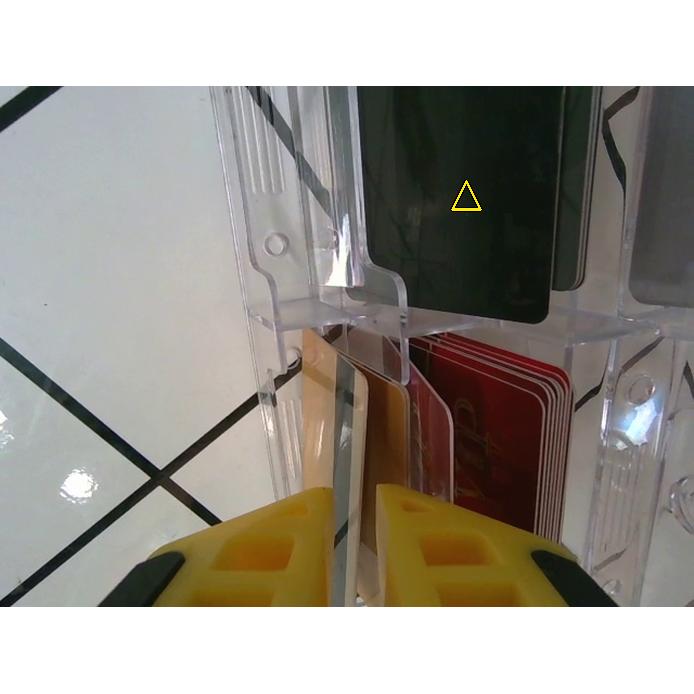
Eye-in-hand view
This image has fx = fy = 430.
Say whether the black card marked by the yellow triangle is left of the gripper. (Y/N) N.
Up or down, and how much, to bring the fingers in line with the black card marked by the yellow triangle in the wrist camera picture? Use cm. 6.2 centimeters up.
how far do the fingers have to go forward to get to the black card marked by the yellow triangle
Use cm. Approximately 1.9 centimeters.
